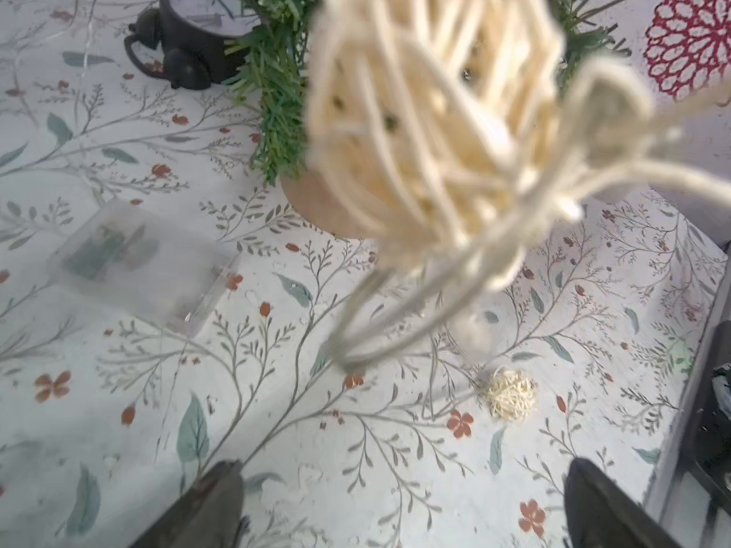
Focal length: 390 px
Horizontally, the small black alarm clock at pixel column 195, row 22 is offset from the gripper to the left.
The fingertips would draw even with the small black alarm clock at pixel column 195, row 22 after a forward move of 30.9 centimetres.
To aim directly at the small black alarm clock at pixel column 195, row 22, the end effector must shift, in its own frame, up.
